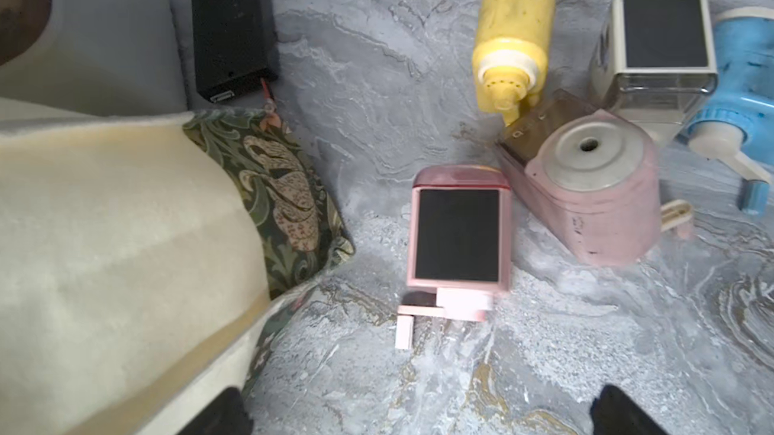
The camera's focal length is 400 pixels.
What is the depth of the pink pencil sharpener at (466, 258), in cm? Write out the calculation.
True span ≈ 5.2 cm
Edge pixels: (409, 255), (510, 262)
Span in the image = √((510 − 409)² + (262 − 255)²) = 101 px
Distance = focal length × true span / span in the image = 400 × 5.2 / 101 = 20.6 cm
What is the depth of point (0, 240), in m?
0.13
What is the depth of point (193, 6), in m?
0.38
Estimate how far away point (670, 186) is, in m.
0.27
